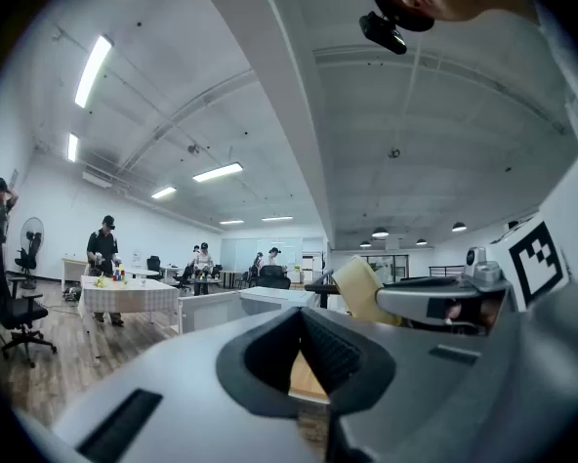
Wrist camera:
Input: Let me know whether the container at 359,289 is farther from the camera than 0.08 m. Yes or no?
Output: Yes.
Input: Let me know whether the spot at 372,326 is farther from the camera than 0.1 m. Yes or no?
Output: No.
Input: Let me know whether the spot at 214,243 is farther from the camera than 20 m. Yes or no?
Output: No.
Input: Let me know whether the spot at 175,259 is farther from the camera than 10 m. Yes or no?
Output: No.
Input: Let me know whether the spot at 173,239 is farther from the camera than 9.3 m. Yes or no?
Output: No.
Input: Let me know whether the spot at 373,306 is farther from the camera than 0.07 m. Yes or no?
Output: Yes.
